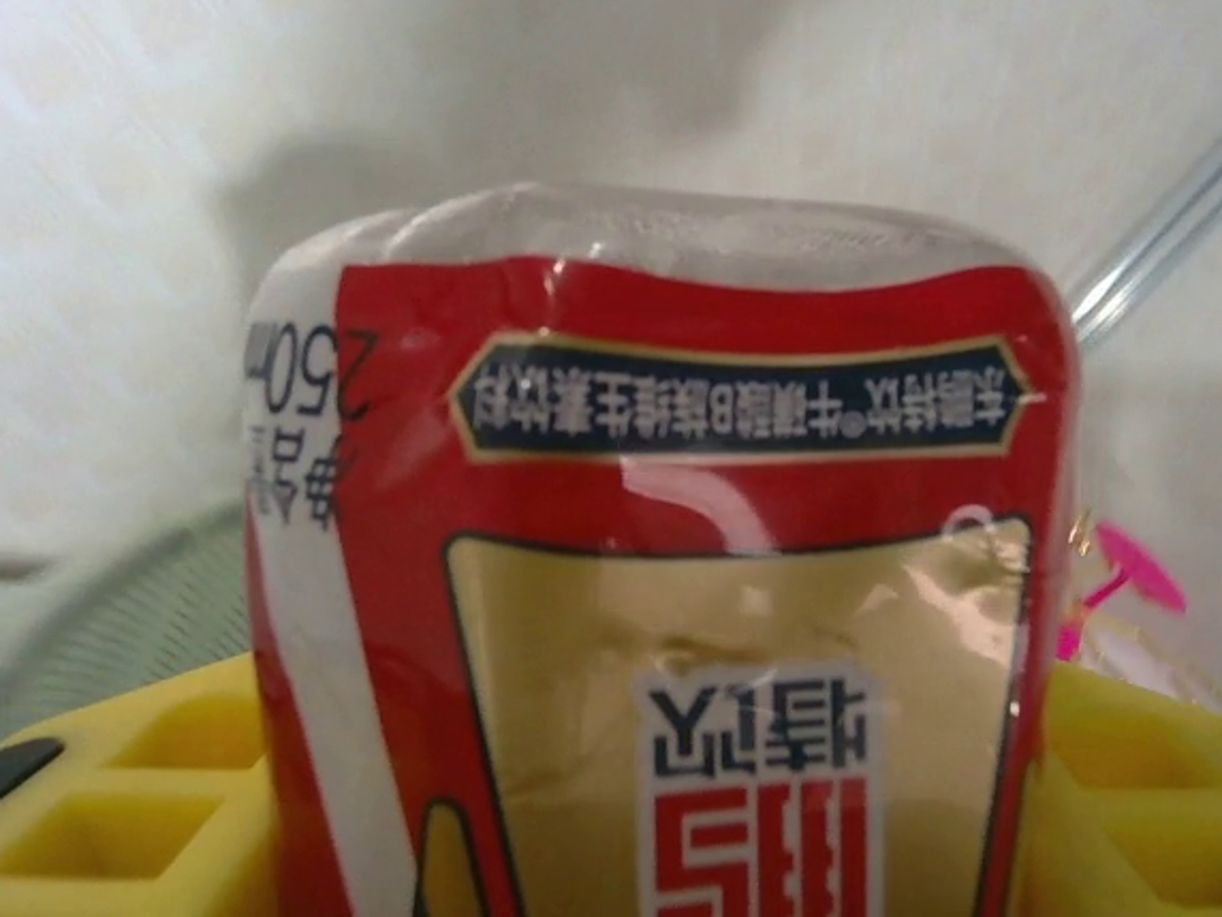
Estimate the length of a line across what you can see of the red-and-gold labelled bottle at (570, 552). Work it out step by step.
Actual size ~ 6.1 cm
Edges: (248, 552), (1064, 552)
Size in pixels = 1064 - 248 = 816 px
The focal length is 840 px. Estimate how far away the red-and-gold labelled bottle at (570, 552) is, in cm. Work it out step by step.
Depth = focal length * actual size / size in pixels = 840 * 6.1 / 816 = 6.3 cm
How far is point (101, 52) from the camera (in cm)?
31.0
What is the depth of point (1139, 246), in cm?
69.1
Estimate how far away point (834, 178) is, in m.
0.504
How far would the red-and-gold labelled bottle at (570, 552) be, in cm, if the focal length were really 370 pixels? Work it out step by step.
Depth = focal length * actual size / size in pixels = 370 * 6.1 / 816 = 2.8 cm
